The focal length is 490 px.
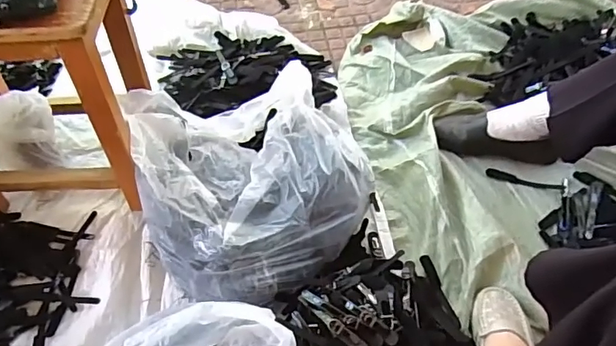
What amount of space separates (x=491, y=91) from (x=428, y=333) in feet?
1.926

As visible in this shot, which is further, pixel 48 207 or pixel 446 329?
pixel 48 207

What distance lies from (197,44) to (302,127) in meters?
0.463

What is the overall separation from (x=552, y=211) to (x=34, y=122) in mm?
895

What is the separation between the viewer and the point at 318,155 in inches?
30.12

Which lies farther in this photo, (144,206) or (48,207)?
(48,207)

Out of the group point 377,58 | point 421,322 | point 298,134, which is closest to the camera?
point 421,322

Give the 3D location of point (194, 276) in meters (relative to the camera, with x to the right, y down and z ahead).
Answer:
(-0.171, 0.156, 0.703)

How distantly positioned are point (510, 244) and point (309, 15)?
2.453 ft

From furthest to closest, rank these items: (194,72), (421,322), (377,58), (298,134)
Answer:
(377,58) → (194,72) → (298,134) → (421,322)

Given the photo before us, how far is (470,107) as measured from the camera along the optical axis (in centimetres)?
101.2

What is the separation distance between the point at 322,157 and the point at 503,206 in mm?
350

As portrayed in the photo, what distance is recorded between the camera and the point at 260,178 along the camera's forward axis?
2.506 ft

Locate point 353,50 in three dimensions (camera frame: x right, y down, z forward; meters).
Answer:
(0.098, -0.274, 1.148)

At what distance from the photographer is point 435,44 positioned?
1.155 m

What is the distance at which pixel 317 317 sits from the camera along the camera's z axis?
26.01 inches

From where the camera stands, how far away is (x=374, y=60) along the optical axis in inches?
44.12

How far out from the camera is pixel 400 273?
0.801 m

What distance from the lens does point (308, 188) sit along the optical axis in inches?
29.47

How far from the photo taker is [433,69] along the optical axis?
108.6cm

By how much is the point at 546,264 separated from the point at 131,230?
2.089ft

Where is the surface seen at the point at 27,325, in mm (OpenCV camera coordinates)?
(-440, 240, 708)

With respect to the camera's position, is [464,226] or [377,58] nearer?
[464,226]
